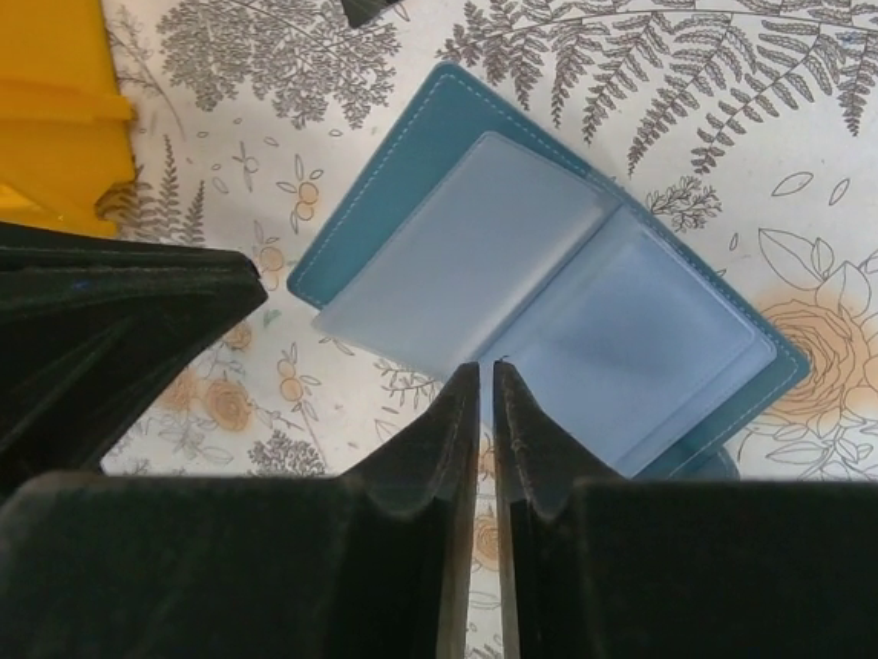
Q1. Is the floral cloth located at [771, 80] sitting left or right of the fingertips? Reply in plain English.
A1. To center on the floral cloth located at [771, 80], the arm must translate right.

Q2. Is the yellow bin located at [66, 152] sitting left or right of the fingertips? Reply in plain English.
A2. To center on the yellow bin located at [66, 152], the arm must translate left.

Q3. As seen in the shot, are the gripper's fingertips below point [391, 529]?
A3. No.

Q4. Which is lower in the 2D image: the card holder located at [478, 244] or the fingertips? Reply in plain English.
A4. The fingertips are lower in the 2D image.

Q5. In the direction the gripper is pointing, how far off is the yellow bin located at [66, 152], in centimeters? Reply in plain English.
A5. Only counting the approach direction, the yellow bin located at [66, 152] is forward of the fingertip plane by 12.6 centimeters.

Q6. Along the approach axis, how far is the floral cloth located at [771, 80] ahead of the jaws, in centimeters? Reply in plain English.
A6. Along the tool axis, the floral cloth located at [771, 80] sits beyond the tool tip by 8.8 centimeters.

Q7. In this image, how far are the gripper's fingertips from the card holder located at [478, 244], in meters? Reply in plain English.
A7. The card holder located at [478, 244] sits 0.068 meters from the gripper's fingertips.

